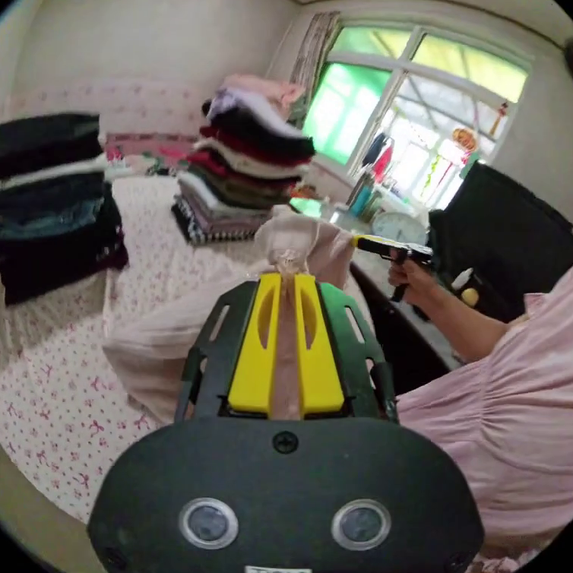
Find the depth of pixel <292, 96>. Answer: about 1522 millimetres
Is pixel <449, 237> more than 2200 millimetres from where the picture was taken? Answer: no
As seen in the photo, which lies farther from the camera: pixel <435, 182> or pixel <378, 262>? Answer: pixel <435, 182>
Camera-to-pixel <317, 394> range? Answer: about 65 millimetres
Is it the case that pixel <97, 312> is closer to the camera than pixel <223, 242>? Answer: yes
